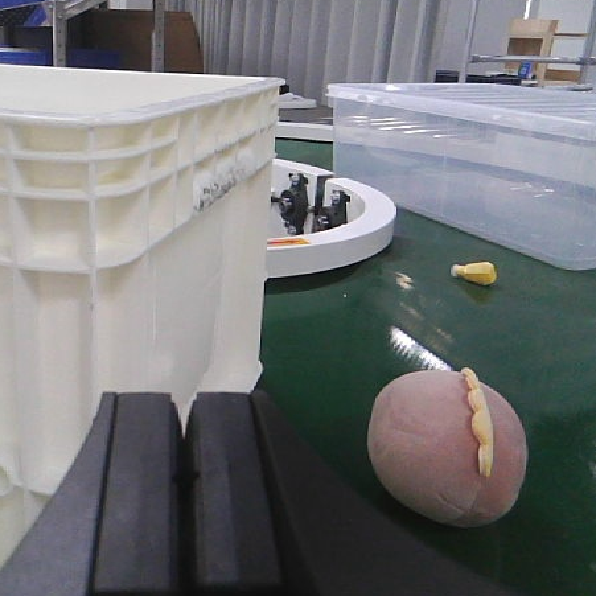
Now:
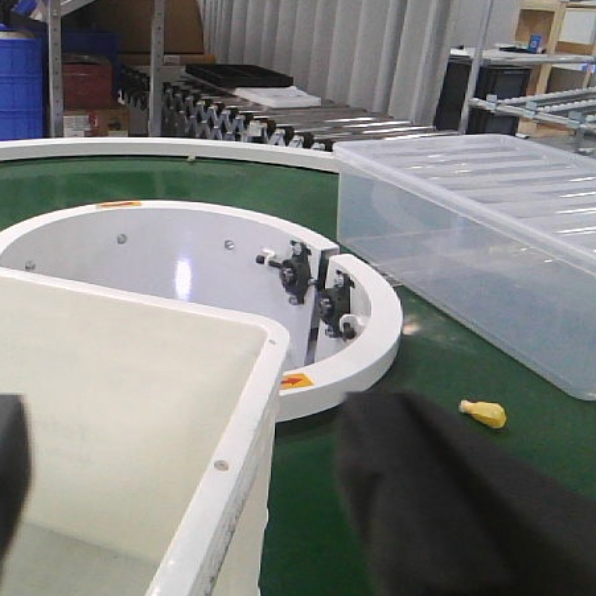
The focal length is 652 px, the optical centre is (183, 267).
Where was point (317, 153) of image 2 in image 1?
[315, 126]
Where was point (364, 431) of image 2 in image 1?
on the gripper
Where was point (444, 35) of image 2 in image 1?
[434, 34]
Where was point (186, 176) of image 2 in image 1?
hidden
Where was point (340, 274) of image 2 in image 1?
[336, 192]
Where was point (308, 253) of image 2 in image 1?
[305, 181]
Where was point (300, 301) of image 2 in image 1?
[299, 232]
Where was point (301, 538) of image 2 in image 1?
[300, 344]
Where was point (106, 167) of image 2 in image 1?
hidden
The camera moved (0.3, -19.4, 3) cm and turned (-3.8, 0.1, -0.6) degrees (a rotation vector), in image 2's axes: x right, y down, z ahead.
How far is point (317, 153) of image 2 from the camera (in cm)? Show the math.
In image 1: (315, 126)
Lens distortion: small
With the camera's turn undone = (315, 126) rotated by (3.8, -0.1, 0.6) degrees = (318, 81)
Parallax in y = 81 - 153 = -72 px
Pixels from centre = 81 - 267 = -186 px
Depth = (focal length * move down - pixels from centre * move ahead) / parallax = (652 * (-19.4) - (-186) * 3) / (-72) = (-12648.8 - (-558)) / (-72) = -12090.8 / (-72) = 167.9 cm
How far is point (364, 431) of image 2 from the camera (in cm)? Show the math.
In image 1: it moves with the camera, so can't triangulate
Depth ≈ 10.7 cm
